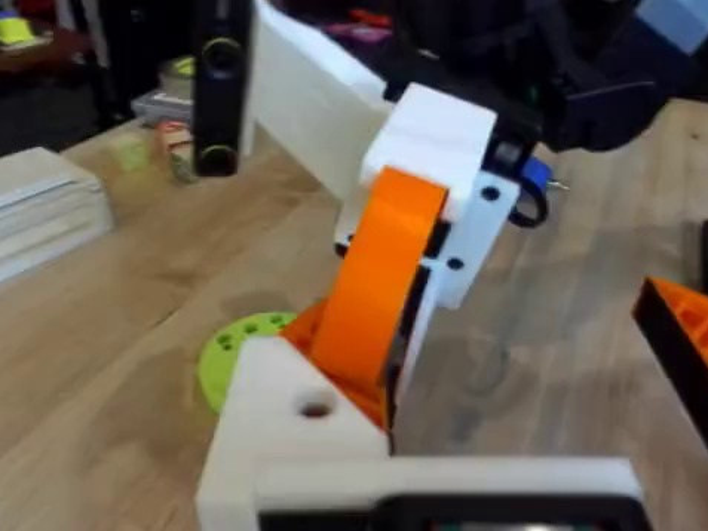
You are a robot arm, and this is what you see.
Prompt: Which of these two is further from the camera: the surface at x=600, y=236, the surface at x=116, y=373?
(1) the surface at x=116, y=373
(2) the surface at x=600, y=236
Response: 2

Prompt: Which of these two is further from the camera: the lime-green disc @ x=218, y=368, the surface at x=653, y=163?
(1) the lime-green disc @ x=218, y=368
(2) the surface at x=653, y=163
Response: 2

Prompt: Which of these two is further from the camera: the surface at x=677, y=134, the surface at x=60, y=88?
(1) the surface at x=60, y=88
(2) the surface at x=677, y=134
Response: 1

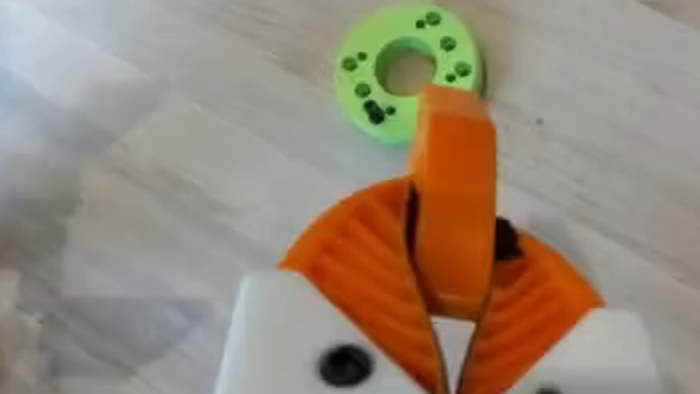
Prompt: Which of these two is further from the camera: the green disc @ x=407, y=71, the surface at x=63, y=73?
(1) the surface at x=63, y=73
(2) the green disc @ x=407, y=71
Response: 1

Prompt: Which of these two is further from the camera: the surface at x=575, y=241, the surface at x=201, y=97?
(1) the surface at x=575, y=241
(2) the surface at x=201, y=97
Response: 2

